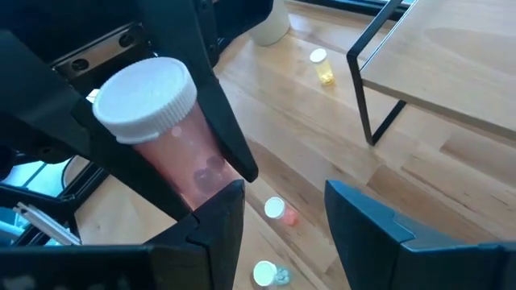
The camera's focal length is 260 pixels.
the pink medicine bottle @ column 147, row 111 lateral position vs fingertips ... left by 4.6 centimeters
